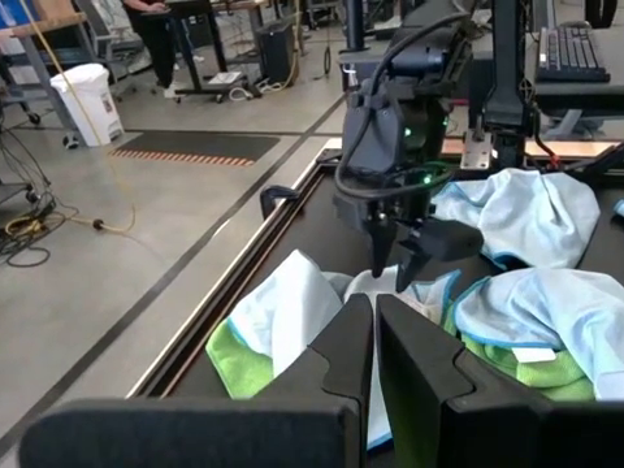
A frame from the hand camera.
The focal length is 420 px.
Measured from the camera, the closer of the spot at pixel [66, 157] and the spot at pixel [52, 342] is the spot at pixel [52, 342].
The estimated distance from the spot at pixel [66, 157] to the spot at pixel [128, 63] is 1.94 m.
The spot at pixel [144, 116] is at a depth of 4.44 m.
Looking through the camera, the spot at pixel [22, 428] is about 1.54 m away.
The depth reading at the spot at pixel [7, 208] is 3.04 m.
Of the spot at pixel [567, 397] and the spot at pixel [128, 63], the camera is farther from the spot at pixel [128, 63].
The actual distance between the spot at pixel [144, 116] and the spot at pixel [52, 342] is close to 3.10 m.
